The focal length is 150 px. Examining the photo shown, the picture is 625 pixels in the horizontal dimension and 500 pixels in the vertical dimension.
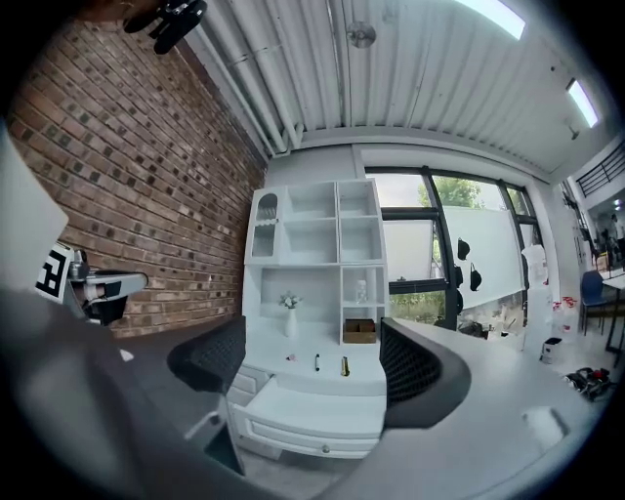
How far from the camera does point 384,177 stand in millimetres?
1736

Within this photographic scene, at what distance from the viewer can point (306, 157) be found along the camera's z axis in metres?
1.618

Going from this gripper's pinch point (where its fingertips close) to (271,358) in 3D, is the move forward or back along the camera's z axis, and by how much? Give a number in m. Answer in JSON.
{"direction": "forward", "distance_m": 0.510}

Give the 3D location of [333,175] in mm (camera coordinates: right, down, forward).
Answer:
(238, -773, 1484)

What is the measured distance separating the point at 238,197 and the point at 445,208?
234.3cm

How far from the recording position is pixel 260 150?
1484mm

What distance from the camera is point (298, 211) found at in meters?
1.337

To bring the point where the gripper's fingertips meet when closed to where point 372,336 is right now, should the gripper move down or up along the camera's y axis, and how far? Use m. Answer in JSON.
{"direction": "down", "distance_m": 0.488}

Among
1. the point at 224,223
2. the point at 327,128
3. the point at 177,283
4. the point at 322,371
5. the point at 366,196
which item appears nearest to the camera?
the point at 322,371

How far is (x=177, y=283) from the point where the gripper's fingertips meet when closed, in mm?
885

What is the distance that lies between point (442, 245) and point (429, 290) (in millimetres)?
528

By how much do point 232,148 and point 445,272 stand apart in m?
2.406

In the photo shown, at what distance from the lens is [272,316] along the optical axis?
1.217 metres

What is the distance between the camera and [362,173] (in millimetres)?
1411

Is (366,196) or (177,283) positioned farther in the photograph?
(366,196)

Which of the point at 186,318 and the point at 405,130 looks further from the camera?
the point at 405,130

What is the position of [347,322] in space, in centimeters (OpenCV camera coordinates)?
(24.4, 51.7, 92.5)

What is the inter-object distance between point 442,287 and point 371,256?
39.45 inches

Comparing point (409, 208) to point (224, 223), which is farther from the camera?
point (409, 208)

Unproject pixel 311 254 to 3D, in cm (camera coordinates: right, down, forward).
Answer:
(-0.3, 6.2, 123.3)

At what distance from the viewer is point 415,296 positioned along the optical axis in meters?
1.408

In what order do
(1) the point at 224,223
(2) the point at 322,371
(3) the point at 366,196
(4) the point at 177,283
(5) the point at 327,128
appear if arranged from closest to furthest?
(2) the point at 322,371
(4) the point at 177,283
(1) the point at 224,223
(3) the point at 366,196
(5) the point at 327,128

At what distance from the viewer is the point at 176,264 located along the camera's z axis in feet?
2.035

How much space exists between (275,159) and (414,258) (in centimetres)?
207.8

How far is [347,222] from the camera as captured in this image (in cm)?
104.4

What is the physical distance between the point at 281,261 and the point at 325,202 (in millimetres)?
667

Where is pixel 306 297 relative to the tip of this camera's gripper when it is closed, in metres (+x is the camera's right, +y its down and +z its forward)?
(-0.037, 0.376, 1.110)
